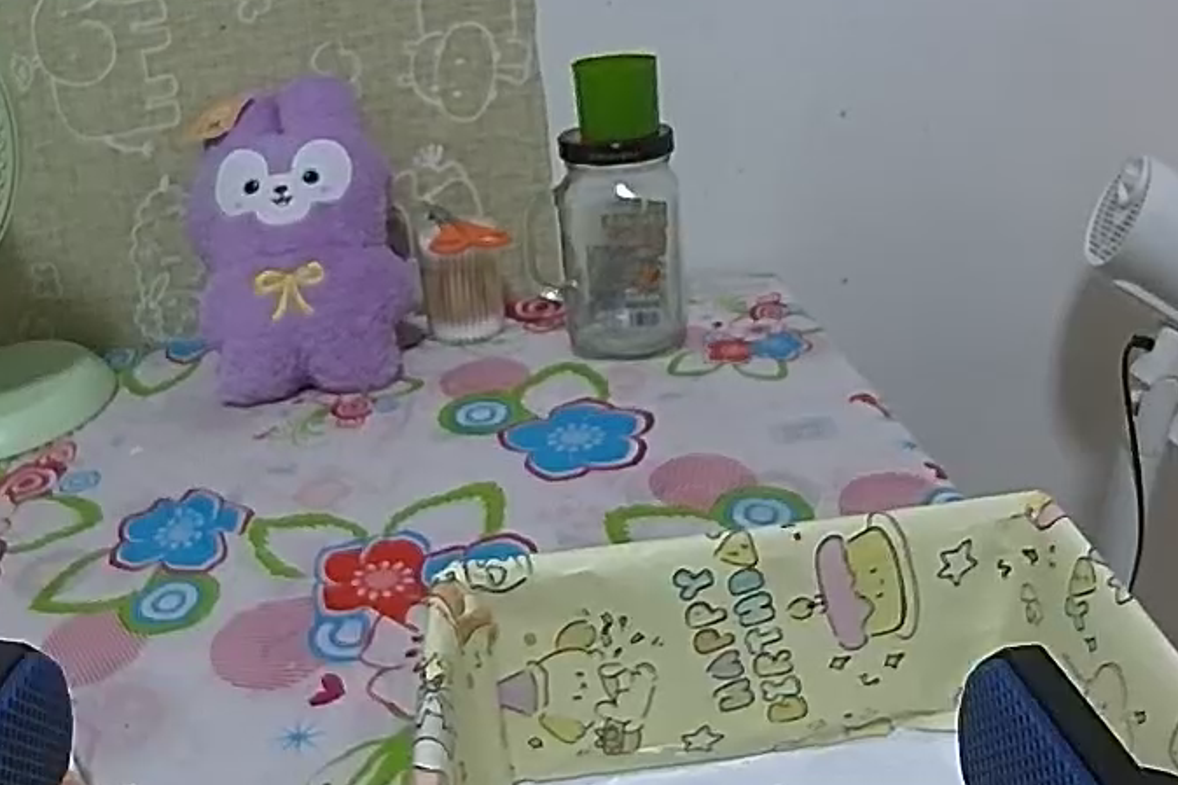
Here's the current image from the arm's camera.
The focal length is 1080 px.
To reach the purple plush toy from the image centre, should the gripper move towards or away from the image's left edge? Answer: Towards.
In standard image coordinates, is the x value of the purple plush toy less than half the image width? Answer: Yes.
